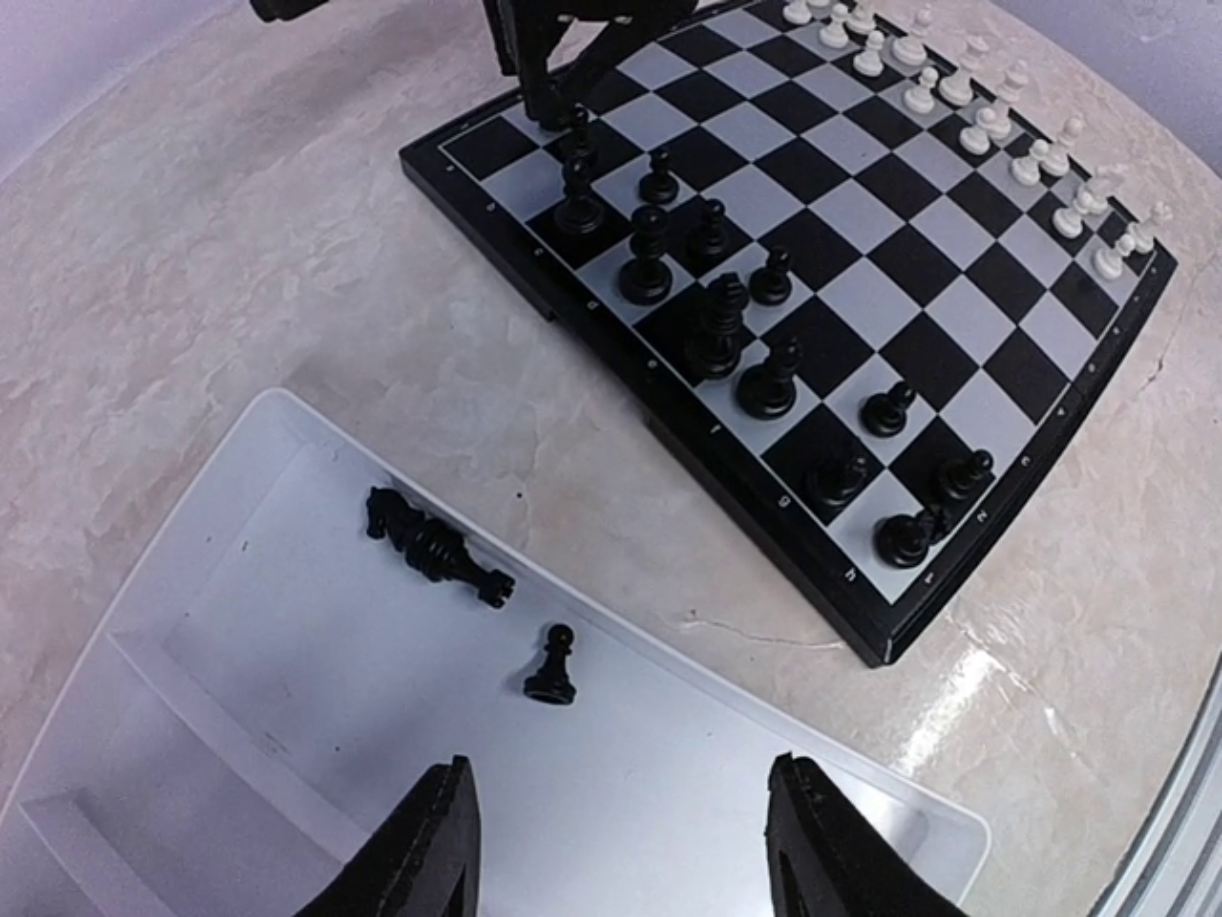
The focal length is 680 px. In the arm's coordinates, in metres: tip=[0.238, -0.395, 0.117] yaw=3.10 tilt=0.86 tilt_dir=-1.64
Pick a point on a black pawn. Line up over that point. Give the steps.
Black pawn: pixel (548, 686)
Going straight down, the gripper lands at: (611, 761)
Error right in the image: about -0.018 m
Error up in the image: about 0.022 m
Image right, in the arm's axes = (cos(yaw), sin(yaw)) = (cos(3.10), sin(3.10)) = (-0.999, 0.042)
Image up, in the arm's axes = (-sin(yaw), cos(yaw)) = (-0.042, -0.999)
Move = error right * image right + error up * image up = -0.018 * (-0.999, 0.042) + 0.022 * (-0.042, -0.999) = (0.017, -0.023) m
New position = tip + move = (0.238, -0.395) + (0.017, -0.023) = (0.255, -0.418) m
Length of the move = sqrt(0.017^2 + (-0.023)^2) = 0.029 m
Lined up before the move (within 0.02 m)? 0.029 >= 0.02, so no
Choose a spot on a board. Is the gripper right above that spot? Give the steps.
Board: pixel (940, 281)
Going straight down, the gripper lands at: (611, 761)
Error right in the image: about 0.135 m
Error up in the image: about 0.168 m
Image right, in the arm's axes = (cos(yaw), sin(yaw)) = (cos(3.10), sin(3.10)) = (-0.999, 0.042)
Image up, in the arm's axes = (-sin(yaw), cos(yaw)) = (-0.042, -0.999)
Move = error right * image right + error up * image up = 0.135 * (-0.999, 0.042) + 0.168 * (-0.042, -0.999) = (-0.142, -0.162) m
New position = tip + move = (0.238, -0.395) + (-0.142, -0.162) = (0.096, -0.557) m
Length of the move = sqrt((-0.142)^2 + (-0.162)^2) = 0.215 m
Lined up (within 0.02 m)? 0.215 >= 0.02, so no
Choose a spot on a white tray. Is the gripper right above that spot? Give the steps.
White tray: pixel (273, 677)
Going straight down, the gripper lands at: (611, 761)
Error right in the image: about -0.113 m
Error up in the image: about 0.022 m
Image right, in the arm's axes = (cos(yaw), sin(yaw)) = (cos(3.10), sin(3.10)) = (-0.999, 0.042)
Image up, in the arm's axes = (-sin(yaw), cos(yaw)) = (-0.042, -0.999)
Move = error right * image right + error up * image up = -0.113 * (-0.999, 0.042) + 0.022 * (-0.042, -0.999) = (0.112, -0.027) m
New position = tip + move = (0.238, -0.395) + (0.112, -0.027) = (0.350, -0.422) m
Length of the move = sqrt(0.112^2 + (-0.027)^2) = 0.115 m
Lined up (within 0.02 m)? 0.115 >= 0.02, so no
